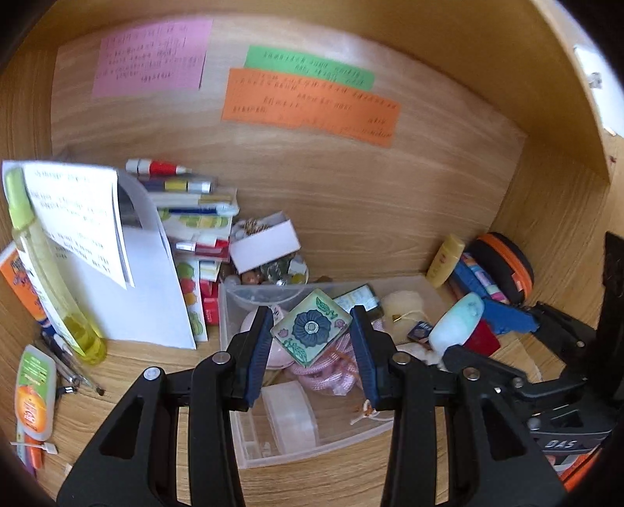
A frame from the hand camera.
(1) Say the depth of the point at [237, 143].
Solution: It's about 24.1 cm away.
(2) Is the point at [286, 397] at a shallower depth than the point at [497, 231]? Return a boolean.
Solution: True
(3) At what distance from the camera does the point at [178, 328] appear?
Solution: It's about 20.8 cm away.
